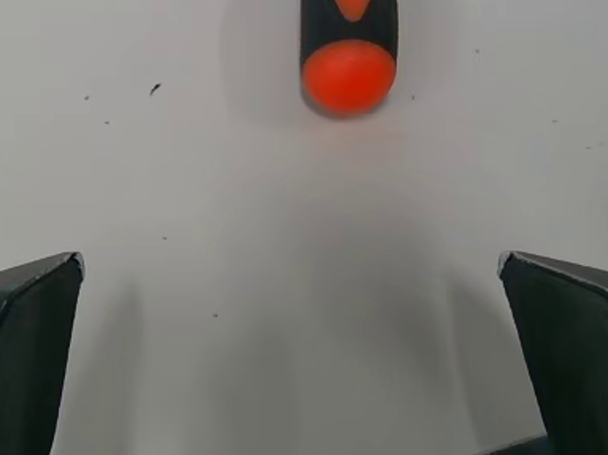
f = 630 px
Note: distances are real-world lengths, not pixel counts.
point-to-point distance the spot at column 294, row 254–the spot at column 567, row 425: 3 inches
far object the spot at column 343, row 48 vs the spot at column 354, row 405: the spot at column 343, row 48
the spot at column 238, row 354 depth (from camera): 5 inches
